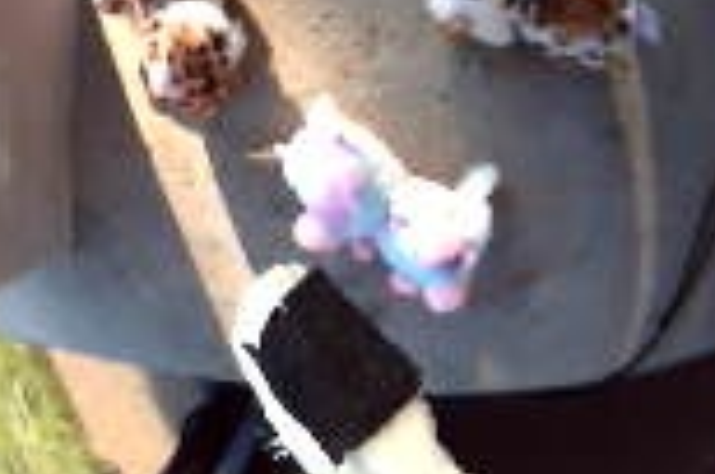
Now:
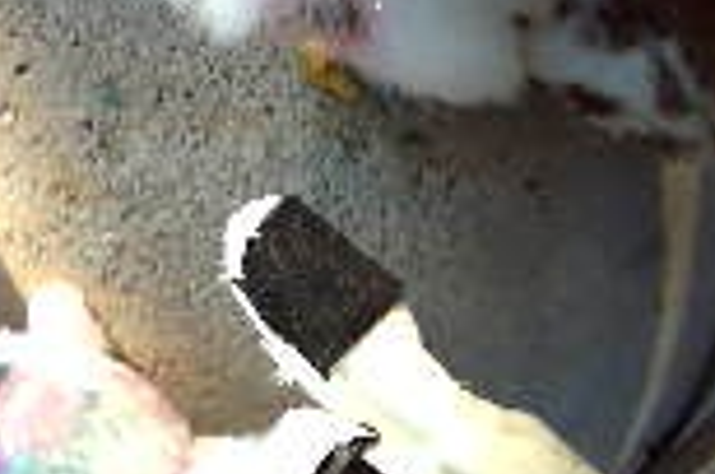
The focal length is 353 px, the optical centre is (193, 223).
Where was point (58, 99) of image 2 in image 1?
[347, 30]
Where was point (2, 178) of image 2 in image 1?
[311, 63]
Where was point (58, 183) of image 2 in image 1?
[342, 67]
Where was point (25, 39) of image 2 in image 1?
[331, 2]
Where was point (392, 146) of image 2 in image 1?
[480, 65]
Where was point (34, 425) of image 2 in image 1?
[362, 138]
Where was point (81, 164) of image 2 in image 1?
[355, 59]
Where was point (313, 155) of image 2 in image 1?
[451, 65]
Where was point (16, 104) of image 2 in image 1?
[324, 29]
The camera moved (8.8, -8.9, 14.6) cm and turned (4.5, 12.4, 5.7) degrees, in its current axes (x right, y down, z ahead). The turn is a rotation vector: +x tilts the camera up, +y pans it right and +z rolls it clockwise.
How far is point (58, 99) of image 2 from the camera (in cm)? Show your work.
Same point in image 1: (347, 30)
Lens distortion: too large to triangulate
Depth by eye ≈ 10.3 cm
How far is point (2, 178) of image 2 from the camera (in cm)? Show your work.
Same point in image 1: (311, 63)
Lens distortion: too large to triangulate
Depth by eye ≈ 11.5 cm
